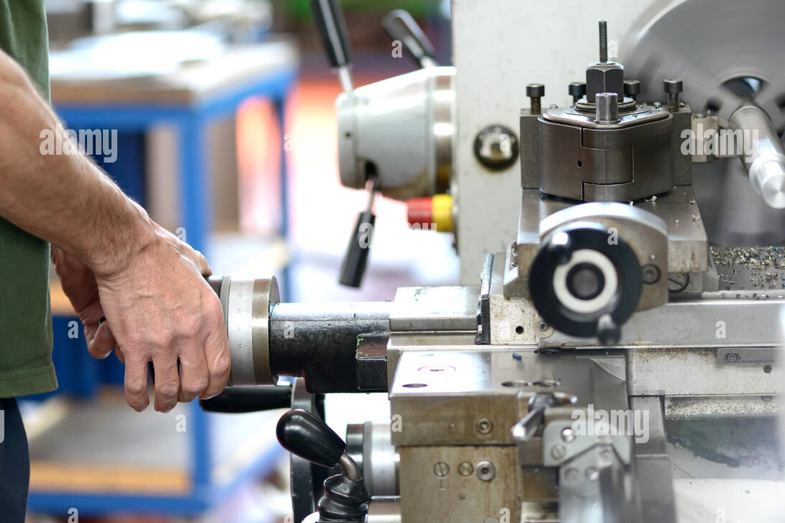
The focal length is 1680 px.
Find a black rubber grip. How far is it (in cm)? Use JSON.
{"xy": [248, 399], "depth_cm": 159.2}
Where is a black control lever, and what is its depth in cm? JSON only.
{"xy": [360, 241], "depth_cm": 186.4}
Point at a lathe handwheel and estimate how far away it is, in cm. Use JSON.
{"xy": [585, 281], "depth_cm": 130.1}
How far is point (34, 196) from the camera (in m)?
1.427
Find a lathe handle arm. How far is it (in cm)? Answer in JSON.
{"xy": [332, 32], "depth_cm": 189.4}
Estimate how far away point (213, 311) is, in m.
1.497
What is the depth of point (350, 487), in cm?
142.0
